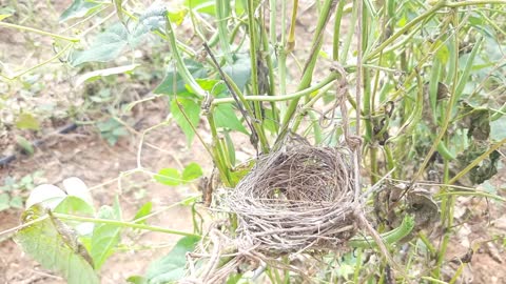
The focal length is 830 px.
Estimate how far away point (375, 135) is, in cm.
56.7
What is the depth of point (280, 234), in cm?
44.3
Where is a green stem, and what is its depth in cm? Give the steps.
Pixel: (122, 224)
Edges: (53, 214), (200, 236)
Size in the image = sqrt((200 - 53)^2 + (236 - 214)^2) = 149 px
Physical size: about 9.0 cm
Depth = focal length * physical size / size in the image = 830 * 9.0 / 149 = 50.1 cm
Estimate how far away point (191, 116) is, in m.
0.570
